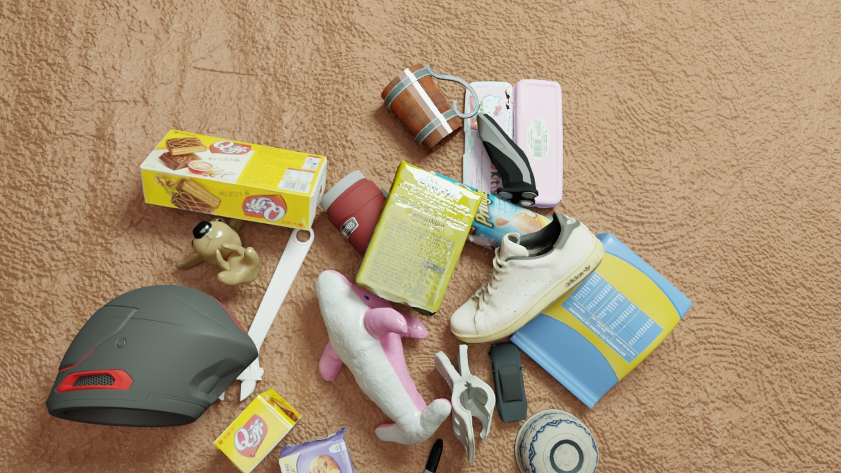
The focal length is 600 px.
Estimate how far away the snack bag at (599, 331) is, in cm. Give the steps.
Edges: (649, 264), (552, 377)
Real size across the view: about 21.3 cm
Apparent size = sqrt((649 - 552)^2 + (377 - 264)^2) = 149 px
Depth = focal length * real size / apparent size = 600 * 21.3 / 149 = 85.8 cm
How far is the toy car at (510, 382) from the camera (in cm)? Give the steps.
Edges: (503, 342), (514, 421)
Real size across the view: about 11.5 cm
Apparent size = sqrt((514 - 503)^2 + (421 - 342)^2) = 80 px
Depth = focal length * real size / apparent size = 600 * 11.5 / 80 = 86.2 cm
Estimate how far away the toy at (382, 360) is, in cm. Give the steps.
Edges: (315, 281), (444, 420)
Real size across the view: about 26.2 cm
Apparent size = sqrt((444 - 315)^2 + (420 - 281)^2) = 190 px
Depth = focal length * real size / apparent size = 600 * 26.2 / 190 = 82.7 cm
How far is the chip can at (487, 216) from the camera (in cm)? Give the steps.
Edges: (431, 172), (550, 220)
Real size across the view: about 18.8 cm
Apparent size = sqrt((550 - 431)^2 + (220 - 172)^2) = 128 px
Depth = focal length * real size / apparent size = 600 * 18.8 / 128 = 88.1 cm
